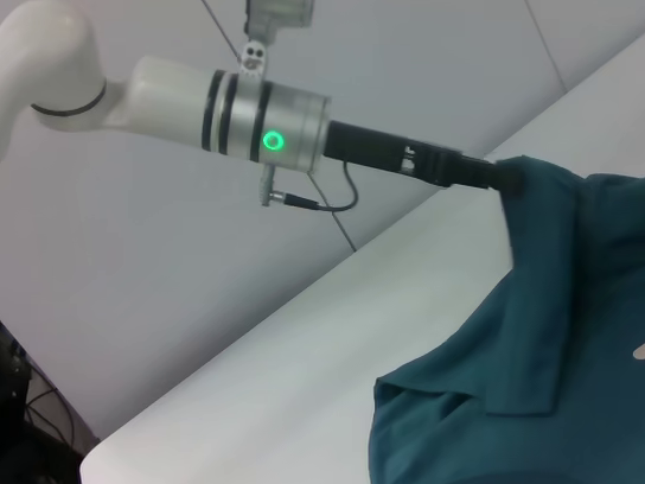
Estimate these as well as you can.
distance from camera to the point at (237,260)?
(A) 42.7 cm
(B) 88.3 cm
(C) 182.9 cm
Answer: (B)
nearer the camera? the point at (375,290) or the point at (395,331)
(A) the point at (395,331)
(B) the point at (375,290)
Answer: (A)
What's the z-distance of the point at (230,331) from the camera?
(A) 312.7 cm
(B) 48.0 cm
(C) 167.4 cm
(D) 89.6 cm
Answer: (D)
